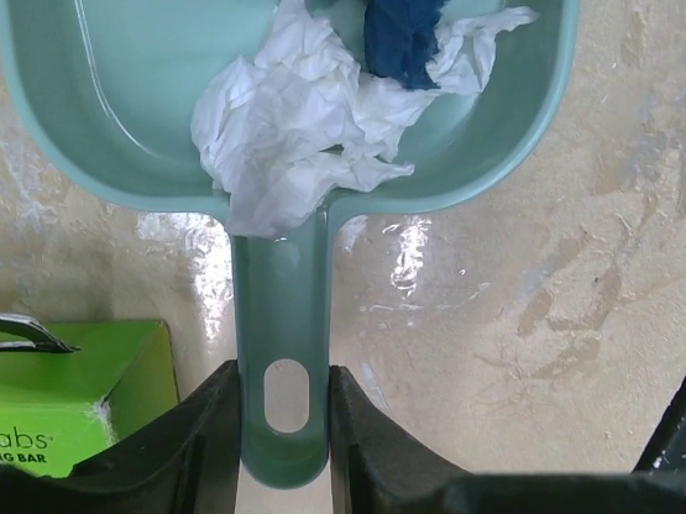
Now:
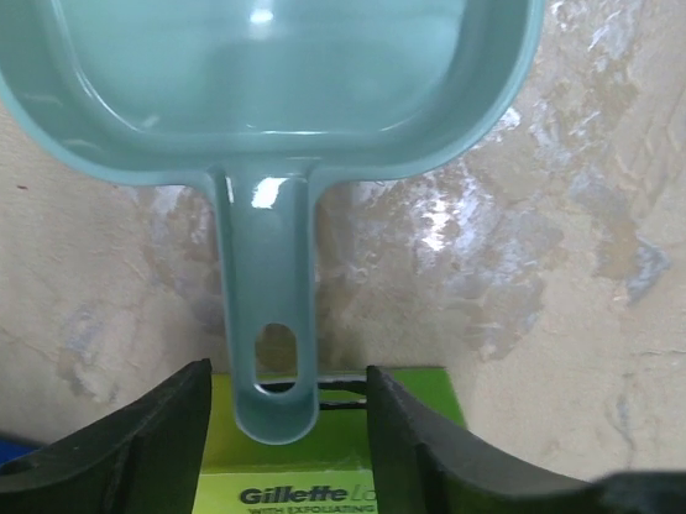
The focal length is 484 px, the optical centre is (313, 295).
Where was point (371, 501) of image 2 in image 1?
[9, 448]
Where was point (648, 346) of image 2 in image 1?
[376, 299]
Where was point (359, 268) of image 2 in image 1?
[45, 206]
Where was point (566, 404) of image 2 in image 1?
hidden
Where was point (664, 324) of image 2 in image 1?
[386, 273]
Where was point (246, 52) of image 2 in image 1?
out of view
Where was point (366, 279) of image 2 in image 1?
[56, 219]
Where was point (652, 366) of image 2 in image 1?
[386, 323]
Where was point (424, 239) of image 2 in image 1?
hidden
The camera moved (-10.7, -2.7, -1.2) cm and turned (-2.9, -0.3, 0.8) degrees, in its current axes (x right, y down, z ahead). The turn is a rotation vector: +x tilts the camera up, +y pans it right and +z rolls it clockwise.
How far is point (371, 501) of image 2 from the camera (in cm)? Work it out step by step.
In image 1: (9, 448)
Lens distortion: small
Without the rotation = (9, 448) rotated by (2.9, 0.3, -0.8) degrees = (19, 425)
Shift in x = 19 − 371 = -352 px
Pixels from centre = 19 − 313 = -294 px
Depth = (focal length × move right − pixels from centre × move ahead) ÷ shift = (484 × (-10.7) − (-294) × (-1.2)) ÷ (-352) = (-5178.8 − 352.8) ÷ (-352) = -5531.6 ÷ (-352) = 15.7 cm
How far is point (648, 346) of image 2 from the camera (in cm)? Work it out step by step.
In image 1: (376, 299)
Lens distortion: small
Without the rotation = (376, 299) rotated by (2.9, 0.3, -0.8) degrees = (379, 274)
Shift in x = 379 − 648 = -269 px
Pixels from centre = 379 − 313 = 66 px
Depth = (focal length × move right − pixels from centre × move ahead) ÷ shift = (484 × (-10.7) − 66 × (-1.2)) ÷ (-269) = (-5178.8 − (-79.2)) ÷ (-269) = -5099.6 ÷ (-269) = 19.0 cm
